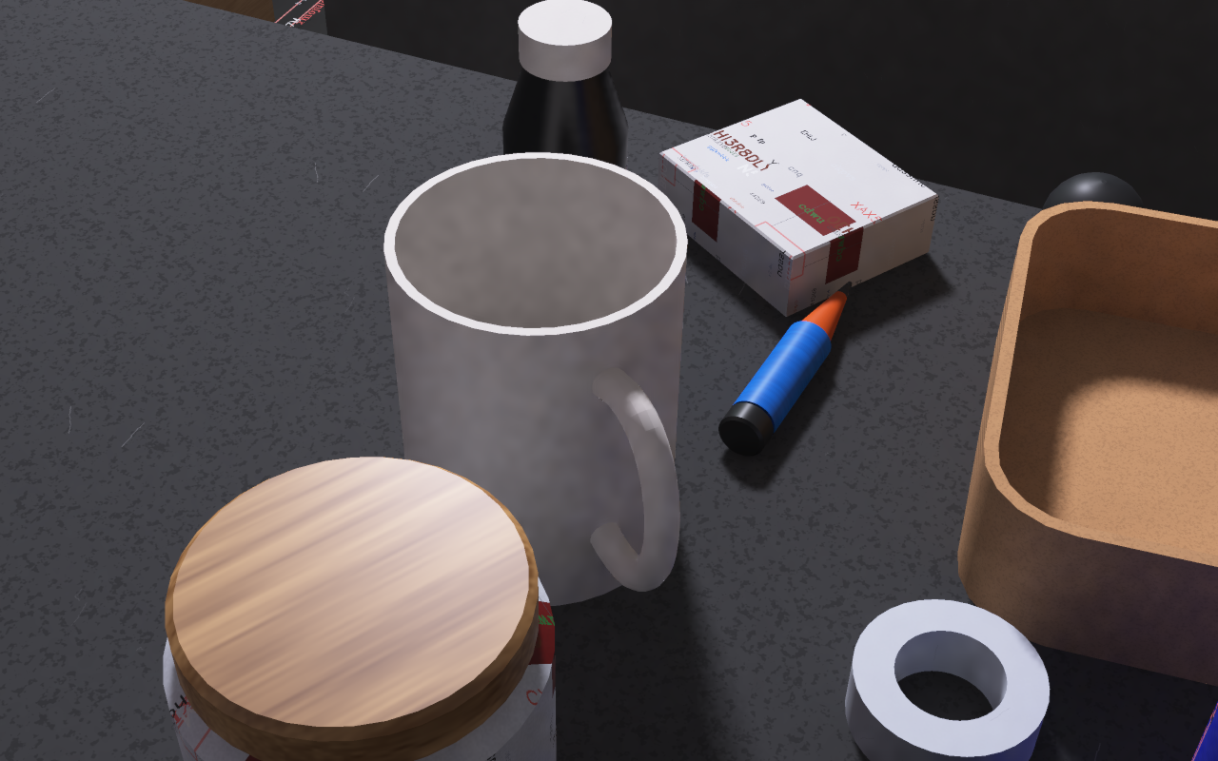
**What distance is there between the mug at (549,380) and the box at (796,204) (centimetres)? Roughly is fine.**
21 cm.

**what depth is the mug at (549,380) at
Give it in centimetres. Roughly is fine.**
43 cm.

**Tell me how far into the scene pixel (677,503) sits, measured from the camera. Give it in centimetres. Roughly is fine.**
43 cm.

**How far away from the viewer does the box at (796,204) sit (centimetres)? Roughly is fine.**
61 cm.

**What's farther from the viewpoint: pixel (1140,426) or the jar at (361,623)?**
Pixel (1140,426).

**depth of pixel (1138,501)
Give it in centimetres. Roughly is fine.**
53 cm.

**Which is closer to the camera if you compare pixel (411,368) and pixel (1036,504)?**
Pixel (411,368).

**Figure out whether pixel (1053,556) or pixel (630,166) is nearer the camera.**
Pixel (1053,556).

